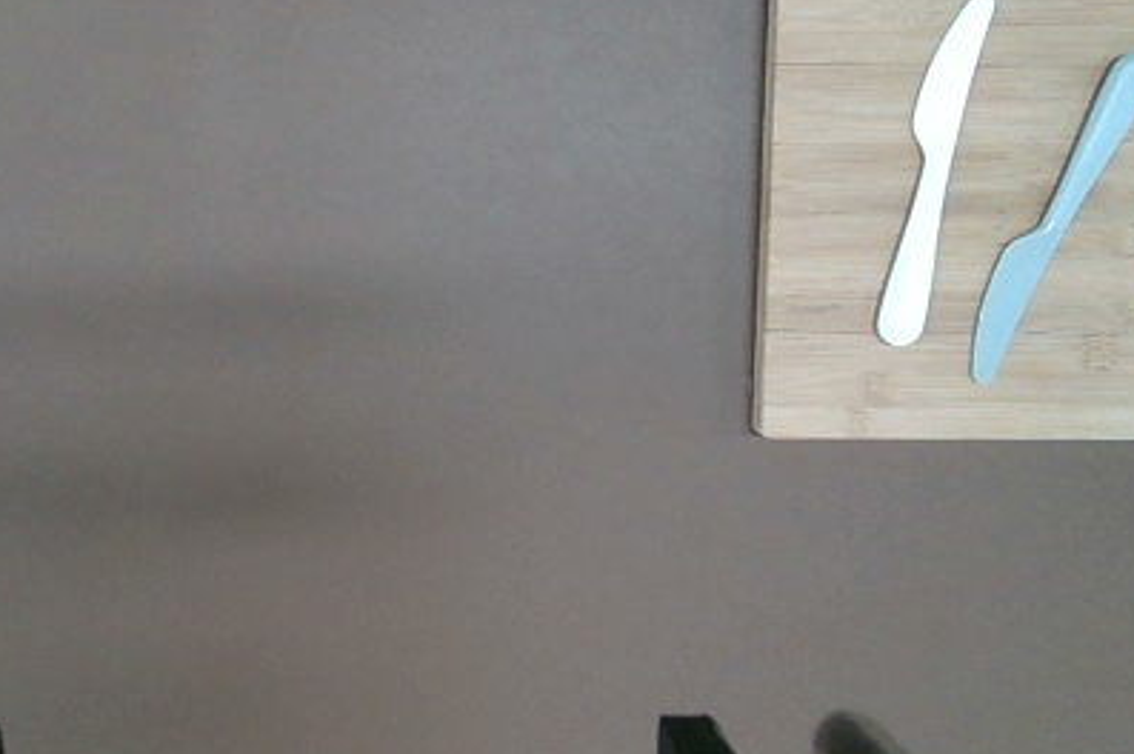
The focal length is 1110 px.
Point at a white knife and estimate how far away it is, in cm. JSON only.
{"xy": [958, 55], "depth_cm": 53.1}
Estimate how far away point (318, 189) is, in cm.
56.3
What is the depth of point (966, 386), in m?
0.554
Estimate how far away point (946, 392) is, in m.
0.555
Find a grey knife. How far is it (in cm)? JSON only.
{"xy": [1124, 92], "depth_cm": 52.8}
